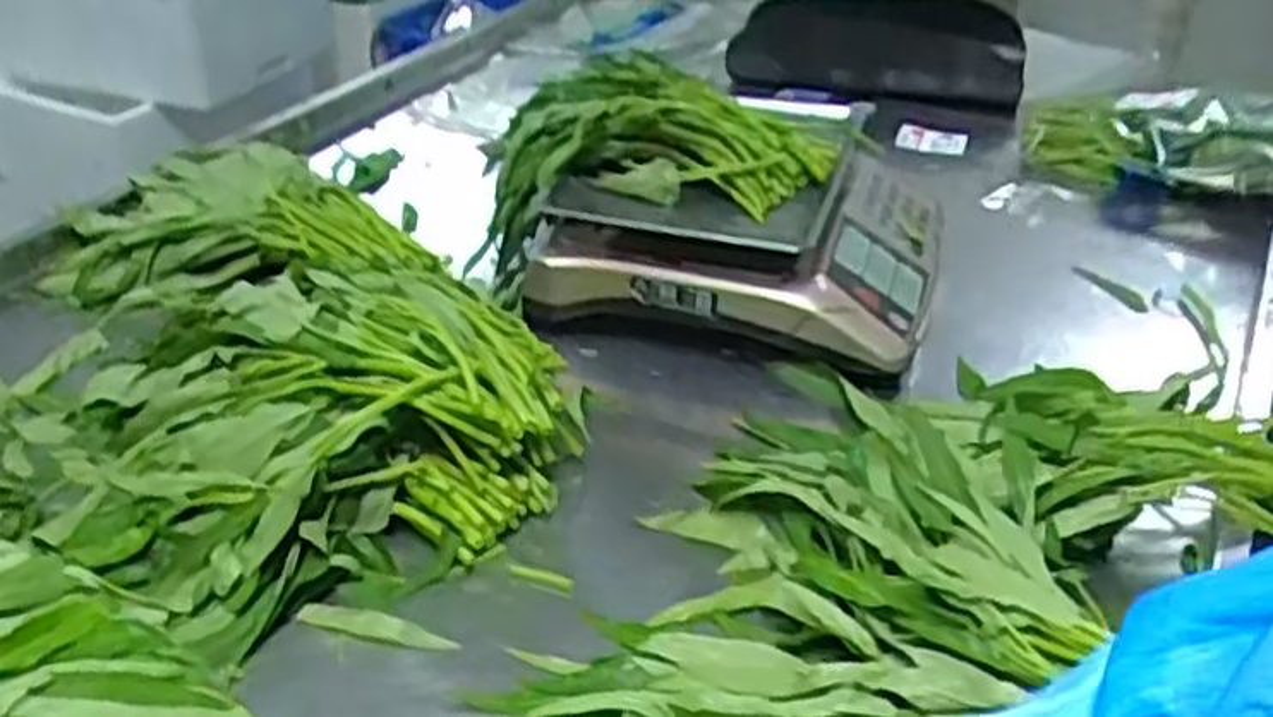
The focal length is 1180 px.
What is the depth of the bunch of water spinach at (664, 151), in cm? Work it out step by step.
Endpoints: (463, 270), (833, 139)
Real size: about 35.8 cm
Size in pixels = sqrt((833 - 463)^2 + (270 - 139)^2) = 393 px
Depth = focal length * real size / size in pixels = 1180 * 35.8 / 393 = 107.5 cm
